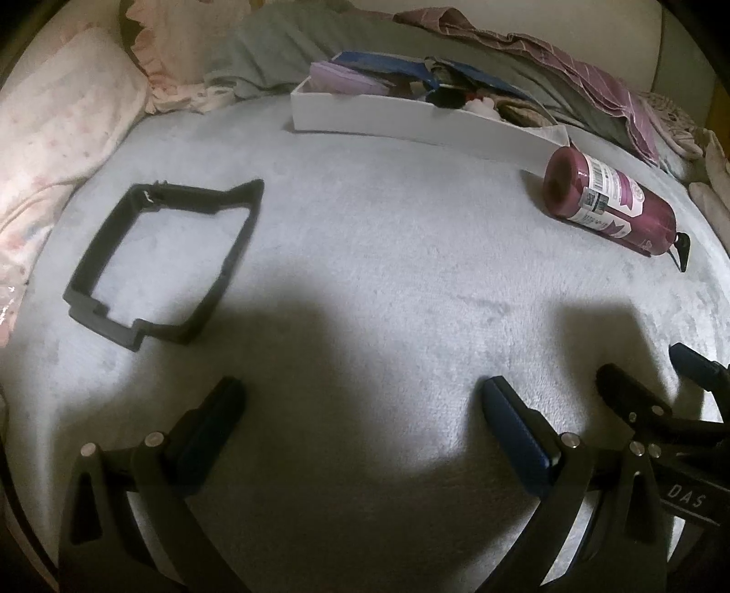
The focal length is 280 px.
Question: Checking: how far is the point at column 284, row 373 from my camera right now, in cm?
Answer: It's 10.4 cm away.

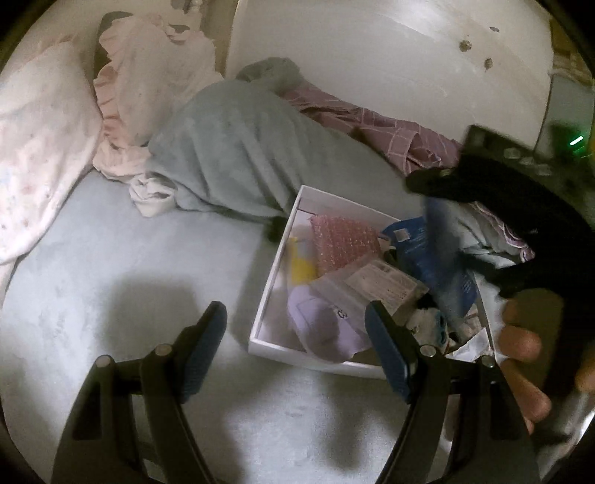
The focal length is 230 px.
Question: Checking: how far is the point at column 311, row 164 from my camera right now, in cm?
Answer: It's 27.5 cm away.

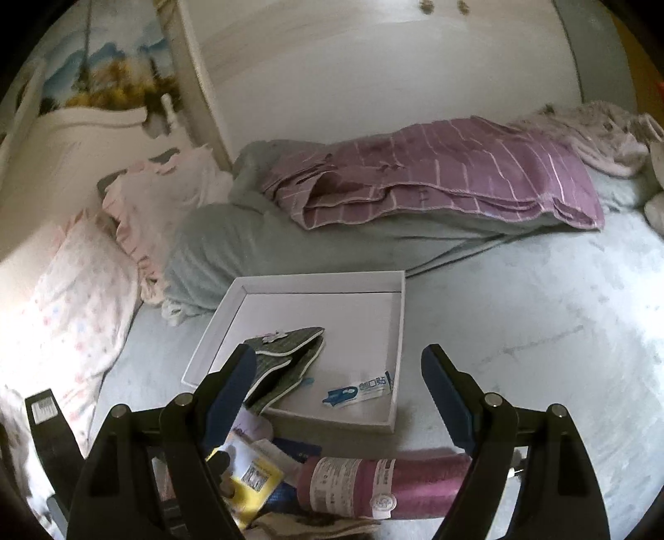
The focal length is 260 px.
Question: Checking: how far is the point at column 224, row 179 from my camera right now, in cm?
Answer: It's 98.6 cm away.

